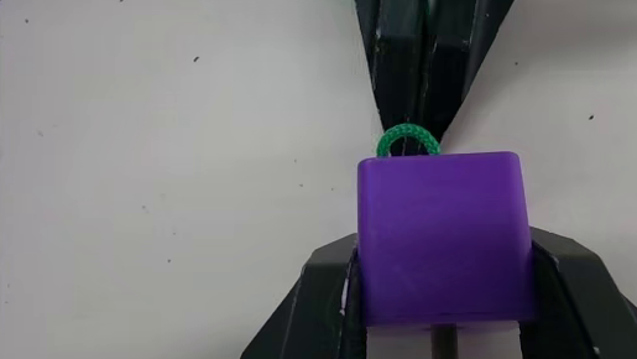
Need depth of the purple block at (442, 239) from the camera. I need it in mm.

79

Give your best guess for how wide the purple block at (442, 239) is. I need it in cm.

2.8

